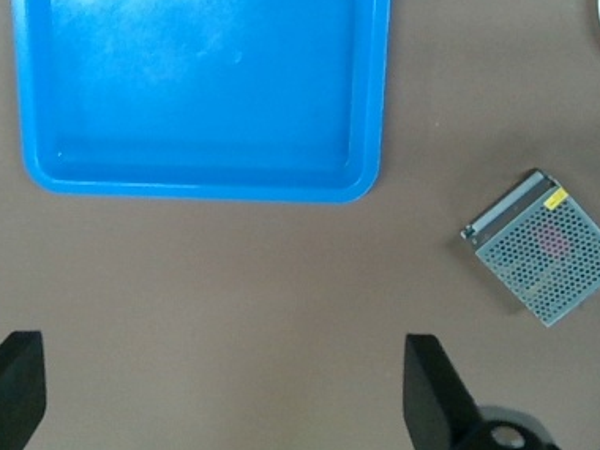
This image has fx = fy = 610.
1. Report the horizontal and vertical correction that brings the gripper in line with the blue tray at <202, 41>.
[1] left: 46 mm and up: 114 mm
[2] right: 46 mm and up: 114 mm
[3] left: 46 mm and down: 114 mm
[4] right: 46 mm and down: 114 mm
1
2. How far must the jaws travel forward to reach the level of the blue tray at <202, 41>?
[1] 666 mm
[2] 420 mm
2
